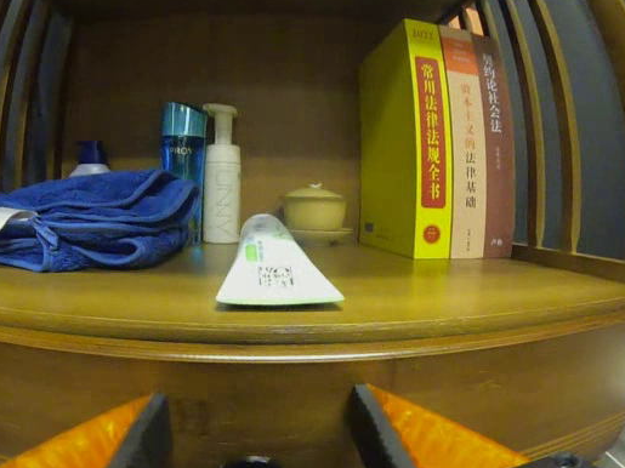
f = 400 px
Estimate how far the closed drawer at 246,403 lies from the blue towel at 83,218 in the physical scene. I need it in centimeters. Round it.
=> Roughly 19 cm
How do the small lidded cup at 313,209 and the closed drawer at 246,403 compare, which is closer to the camera?
=> The closed drawer
What depth would a depth sensor at the camera report for point 560,376, in centimeters? Round it.
=> Roughly 18 cm
depth from camera for the blue towel at 83,218
I need it in centimeters. Round it.
=> Roughly 25 cm
Of point 0,17 and point 180,15, which lies nearer to the camera?
=> Point 0,17
Tell me which of point 163,266 and point 56,281 sits nearer to the lens.
=> Point 56,281
Depth comparison between point 165,21 and point 62,182: which is farther?
=> Point 165,21
